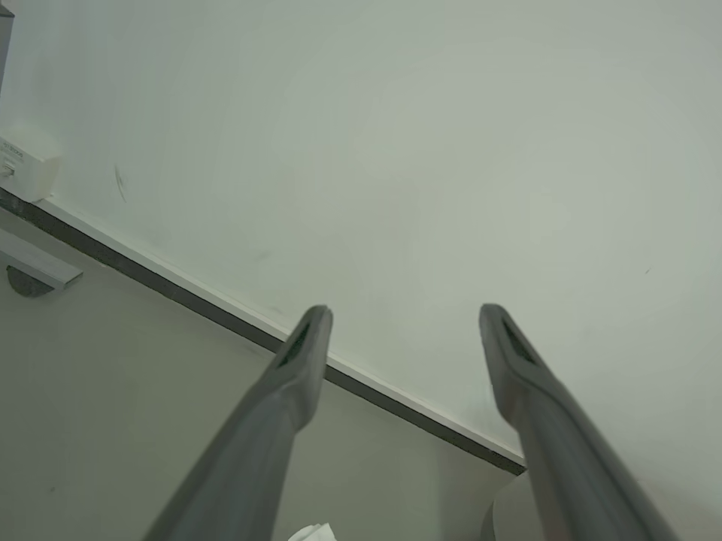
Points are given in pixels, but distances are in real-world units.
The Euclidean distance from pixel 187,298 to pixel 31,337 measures 24.6 cm.
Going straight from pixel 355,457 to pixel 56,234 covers 70.2 cm.
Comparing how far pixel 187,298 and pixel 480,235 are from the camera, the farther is pixel 187,298.
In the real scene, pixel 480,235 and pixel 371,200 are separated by 20.4 cm, point to point.
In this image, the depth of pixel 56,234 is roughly 70.9 cm.
